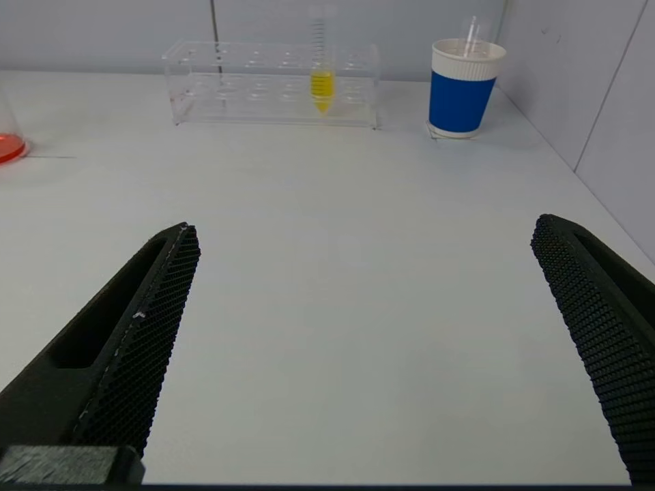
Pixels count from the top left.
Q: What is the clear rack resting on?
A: The clear rack is on the white table surface.
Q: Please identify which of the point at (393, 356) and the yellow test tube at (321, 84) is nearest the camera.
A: In the depth comparison of the point at (393, 356) and the yellow test tube at (321, 84), the closer one is the point at (393, 356).
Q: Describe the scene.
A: Two black, textured gripper fingers reach in over a mostly empty white surface. At the back, a clear rack holds a tube with yellow contents, and to its right a cup with a blue band has a clear object sticking out of it. Pale panels stand behind and to the right, and part of a clear item with a red-orange end shows at the left edge.
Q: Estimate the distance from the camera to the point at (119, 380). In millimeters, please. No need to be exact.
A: The estimated depth of the point at (119, 380) from the camera is 78 mm.
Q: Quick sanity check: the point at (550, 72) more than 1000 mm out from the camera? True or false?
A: false
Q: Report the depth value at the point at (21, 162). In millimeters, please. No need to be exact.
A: The distance from the camera to the point at (21, 162) is 437 mm.
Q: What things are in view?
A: Clear rack, tube with yellow contents, blue and white cup, clear object in the cup, red-orange item at the left edge, black gripper fingers.
